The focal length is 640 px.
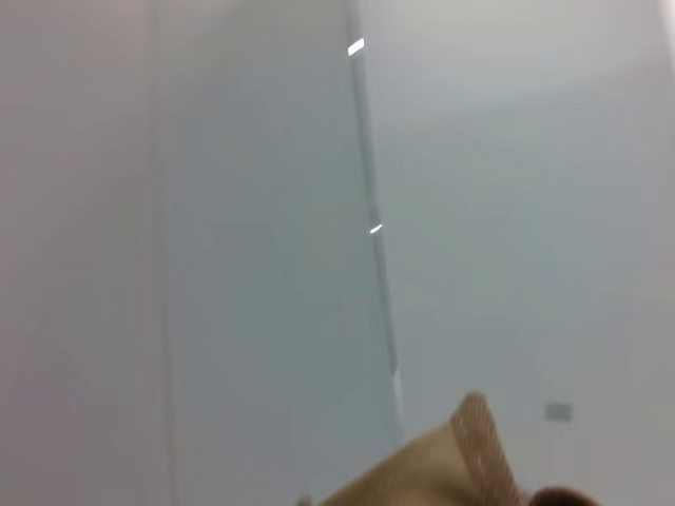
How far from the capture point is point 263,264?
2.262 feet

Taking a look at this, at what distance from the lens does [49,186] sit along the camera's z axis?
503 millimetres

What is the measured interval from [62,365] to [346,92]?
609mm

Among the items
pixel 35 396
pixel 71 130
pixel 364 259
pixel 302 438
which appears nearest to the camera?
pixel 35 396

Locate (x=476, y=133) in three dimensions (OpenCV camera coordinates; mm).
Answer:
(197, -167, 872)

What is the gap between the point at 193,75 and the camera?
665 millimetres

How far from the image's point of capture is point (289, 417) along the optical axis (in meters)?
0.670

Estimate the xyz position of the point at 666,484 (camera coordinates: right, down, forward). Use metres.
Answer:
(0.375, 0.255, 0.724)

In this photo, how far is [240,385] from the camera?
0.619m

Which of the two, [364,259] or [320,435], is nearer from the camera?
[320,435]

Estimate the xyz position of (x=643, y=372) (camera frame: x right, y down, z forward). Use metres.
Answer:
(0.361, 0.134, 0.748)

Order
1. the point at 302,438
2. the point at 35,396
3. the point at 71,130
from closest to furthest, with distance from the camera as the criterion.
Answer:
the point at 35,396, the point at 71,130, the point at 302,438

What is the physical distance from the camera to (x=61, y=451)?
1.531 feet

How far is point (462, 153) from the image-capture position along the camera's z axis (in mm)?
877

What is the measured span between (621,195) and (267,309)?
0.450 m

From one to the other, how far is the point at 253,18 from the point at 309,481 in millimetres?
536

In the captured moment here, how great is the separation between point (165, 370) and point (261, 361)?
0.403ft

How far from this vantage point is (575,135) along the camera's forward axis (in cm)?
81.5

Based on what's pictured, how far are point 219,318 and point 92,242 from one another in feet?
0.475

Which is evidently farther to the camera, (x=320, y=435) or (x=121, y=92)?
(x=320, y=435)

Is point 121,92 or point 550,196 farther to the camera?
point 550,196

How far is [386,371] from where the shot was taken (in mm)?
867

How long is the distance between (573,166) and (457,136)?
15.8cm
